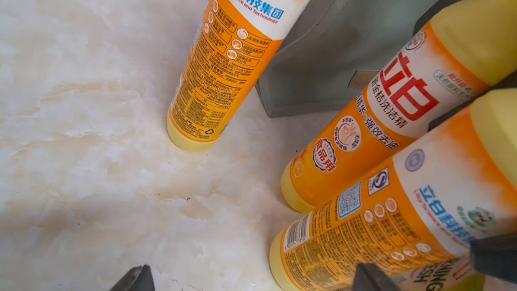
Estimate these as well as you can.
### To get the twin bottle at pixel 403,117 closer to the gripper, should someone slide it right or left in the camera image?
Left.

### Could the gripper sweep through the whole left half of the photo and hit the small orange dish soap bottle at pixel 412,212?
No.

